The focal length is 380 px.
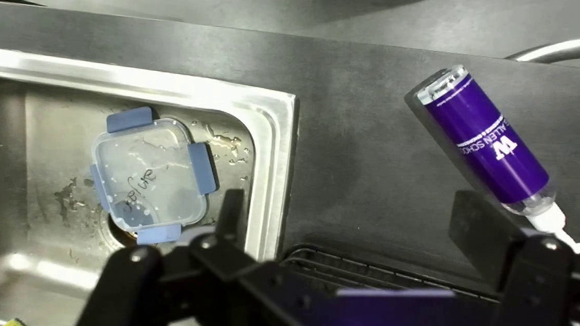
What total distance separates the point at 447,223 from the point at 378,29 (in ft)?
2.951

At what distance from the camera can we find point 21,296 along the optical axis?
617 mm

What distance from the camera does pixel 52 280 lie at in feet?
2.140

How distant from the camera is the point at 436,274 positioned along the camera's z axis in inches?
15.79

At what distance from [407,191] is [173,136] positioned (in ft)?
1.158

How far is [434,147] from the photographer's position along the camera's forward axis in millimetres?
398

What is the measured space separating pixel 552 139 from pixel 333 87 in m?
0.219

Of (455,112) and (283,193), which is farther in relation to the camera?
(283,193)

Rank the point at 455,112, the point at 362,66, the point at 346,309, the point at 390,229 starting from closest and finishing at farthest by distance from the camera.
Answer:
the point at 346,309, the point at 455,112, the point at 362,66, the point at 390,229

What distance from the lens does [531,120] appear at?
37.7 cm

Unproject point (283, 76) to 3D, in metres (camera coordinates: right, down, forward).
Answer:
(-0.007, -0.094, 0.411)

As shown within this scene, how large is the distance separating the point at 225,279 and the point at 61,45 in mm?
472

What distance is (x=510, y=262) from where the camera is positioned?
0.408 feet

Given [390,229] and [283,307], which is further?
[390,229]

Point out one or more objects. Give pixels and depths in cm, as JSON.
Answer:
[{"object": "purple bottle", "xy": [488, 139], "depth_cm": 34.5}, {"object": "lidded container", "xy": [150, 172], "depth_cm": 59.0}, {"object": "black dishrack", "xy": [362, 264], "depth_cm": 39.0}]

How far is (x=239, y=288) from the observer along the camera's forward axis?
9.0cm

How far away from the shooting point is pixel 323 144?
1.372ft

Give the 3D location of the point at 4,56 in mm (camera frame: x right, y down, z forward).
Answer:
(-348, -130, 454)
